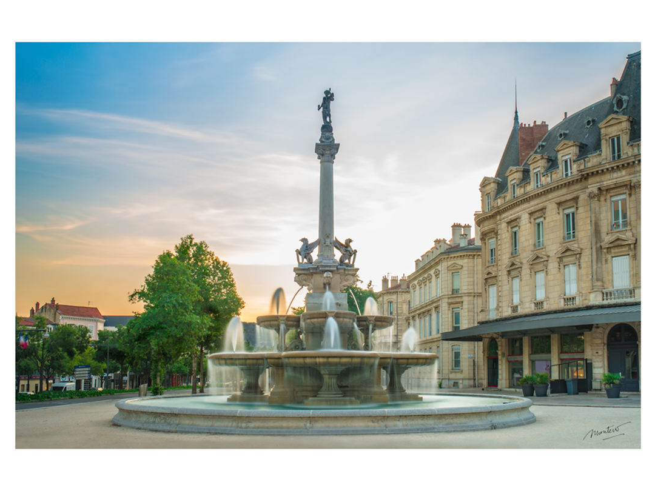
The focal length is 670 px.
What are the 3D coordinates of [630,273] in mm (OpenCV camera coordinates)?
(16924, 1576, 37298)

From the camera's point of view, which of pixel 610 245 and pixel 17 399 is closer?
pixel 17 399

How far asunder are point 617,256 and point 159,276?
27.9 meters

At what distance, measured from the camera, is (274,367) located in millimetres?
18564

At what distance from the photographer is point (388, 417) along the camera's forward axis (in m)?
13.8

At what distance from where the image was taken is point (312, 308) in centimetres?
2056

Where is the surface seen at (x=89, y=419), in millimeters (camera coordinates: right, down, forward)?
(-6650, 4871, 18662)

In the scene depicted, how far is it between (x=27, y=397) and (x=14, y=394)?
20102 millimetres

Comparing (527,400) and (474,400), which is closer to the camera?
(527,400)

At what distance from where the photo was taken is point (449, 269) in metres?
63.7

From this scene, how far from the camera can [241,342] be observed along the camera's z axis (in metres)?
24.6

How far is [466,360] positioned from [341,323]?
147ft

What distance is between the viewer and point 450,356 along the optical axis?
63427 mm

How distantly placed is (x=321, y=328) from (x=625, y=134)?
88.7 feet

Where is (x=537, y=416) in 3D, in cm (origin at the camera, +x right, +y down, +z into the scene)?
(585, 477, 1865)

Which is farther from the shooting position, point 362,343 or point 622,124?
point 622,124

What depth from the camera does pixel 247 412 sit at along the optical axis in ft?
45.2

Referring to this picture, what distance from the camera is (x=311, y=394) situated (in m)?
18.3

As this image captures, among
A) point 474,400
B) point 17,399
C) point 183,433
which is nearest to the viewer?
point 183,433

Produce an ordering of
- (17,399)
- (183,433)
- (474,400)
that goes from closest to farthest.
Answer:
(183,433) < (474,400) < (17,399)

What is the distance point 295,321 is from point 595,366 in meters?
25.1

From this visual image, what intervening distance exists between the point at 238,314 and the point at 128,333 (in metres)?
9.61

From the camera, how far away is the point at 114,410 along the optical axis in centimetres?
2340
